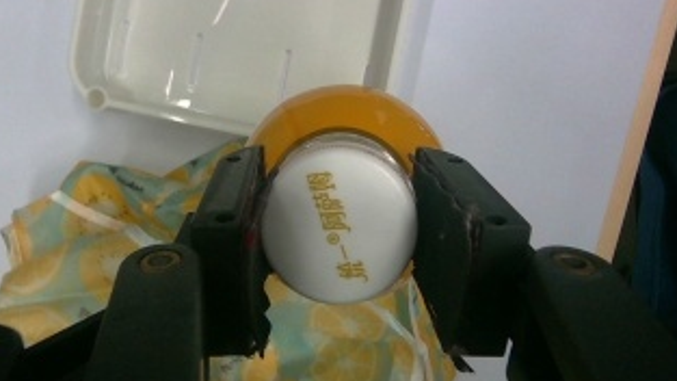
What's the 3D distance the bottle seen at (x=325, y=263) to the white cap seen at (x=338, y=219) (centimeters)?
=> 1.0 centimeters
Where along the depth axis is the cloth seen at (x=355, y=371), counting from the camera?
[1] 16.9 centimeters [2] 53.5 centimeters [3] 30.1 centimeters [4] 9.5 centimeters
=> 3
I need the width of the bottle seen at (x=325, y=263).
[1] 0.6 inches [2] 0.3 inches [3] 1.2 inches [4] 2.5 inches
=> 3
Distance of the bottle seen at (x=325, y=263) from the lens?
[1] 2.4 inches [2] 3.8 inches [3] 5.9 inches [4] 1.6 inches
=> 2
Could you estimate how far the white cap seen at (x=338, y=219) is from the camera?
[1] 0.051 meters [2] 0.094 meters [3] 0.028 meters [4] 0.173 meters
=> 2
